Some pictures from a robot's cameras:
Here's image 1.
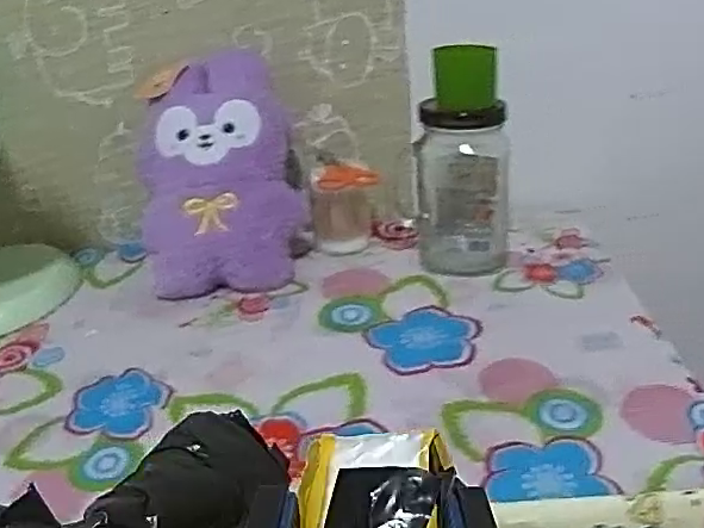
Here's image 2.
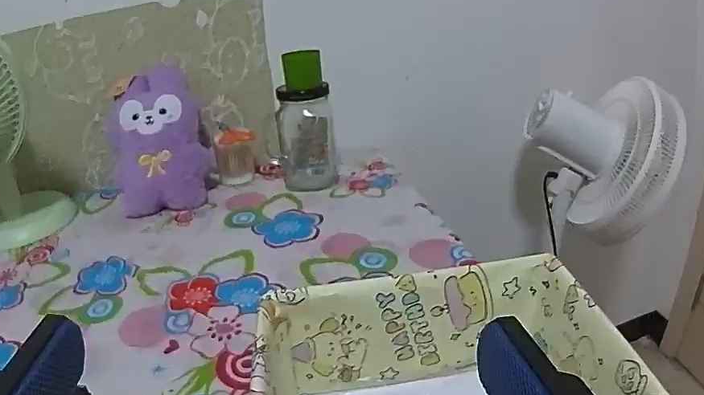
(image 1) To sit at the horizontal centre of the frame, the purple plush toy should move right.
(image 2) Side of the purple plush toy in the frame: left.
